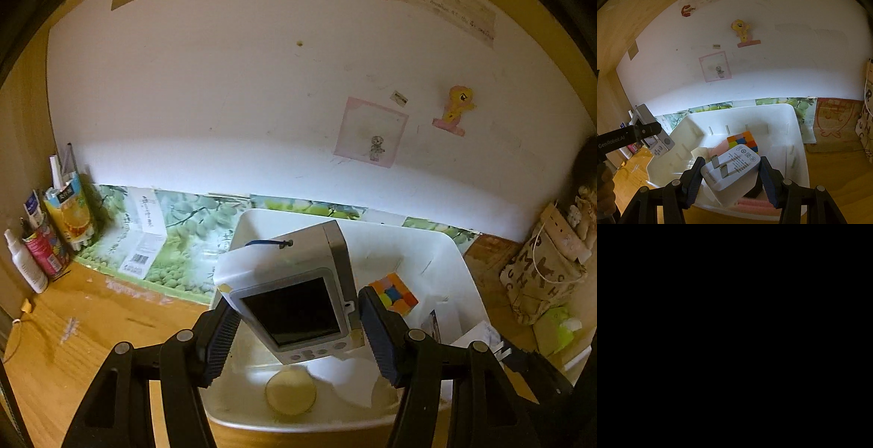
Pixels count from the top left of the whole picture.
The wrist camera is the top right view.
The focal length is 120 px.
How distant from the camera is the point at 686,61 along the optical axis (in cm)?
27.6

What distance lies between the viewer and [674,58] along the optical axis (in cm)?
27.7

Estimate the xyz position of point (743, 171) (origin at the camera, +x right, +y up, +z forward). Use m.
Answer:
(0.007, -0.049, 0.090)

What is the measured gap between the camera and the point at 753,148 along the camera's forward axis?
0.23 metres

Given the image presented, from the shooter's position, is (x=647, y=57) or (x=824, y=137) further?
(x=647, y=57)

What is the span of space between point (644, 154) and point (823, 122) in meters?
0.69

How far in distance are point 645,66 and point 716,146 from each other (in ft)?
1.21

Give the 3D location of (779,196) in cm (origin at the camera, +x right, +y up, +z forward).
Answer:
(2.9, -5.2, 5.8)

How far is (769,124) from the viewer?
1.009 feet

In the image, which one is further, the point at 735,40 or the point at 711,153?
the point at 711,153

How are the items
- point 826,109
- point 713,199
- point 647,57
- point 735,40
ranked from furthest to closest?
point 647,57, point 826,109, point 735,40, point 713,199

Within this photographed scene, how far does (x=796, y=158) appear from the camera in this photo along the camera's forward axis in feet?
0.58

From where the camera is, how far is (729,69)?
0.27m

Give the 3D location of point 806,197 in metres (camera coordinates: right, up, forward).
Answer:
(0.047, -0.053, 0.052)

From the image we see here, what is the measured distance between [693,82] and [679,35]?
143 mm

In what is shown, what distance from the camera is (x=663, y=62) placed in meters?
0.29

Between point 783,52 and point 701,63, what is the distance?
7.50 inches

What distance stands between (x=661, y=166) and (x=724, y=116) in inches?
8.58

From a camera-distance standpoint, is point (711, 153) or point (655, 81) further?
point (655, 81)

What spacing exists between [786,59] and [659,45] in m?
0.34

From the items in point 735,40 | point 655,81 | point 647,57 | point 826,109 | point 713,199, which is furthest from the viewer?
point 655,81

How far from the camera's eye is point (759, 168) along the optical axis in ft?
0.33

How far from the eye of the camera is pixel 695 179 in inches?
3.09
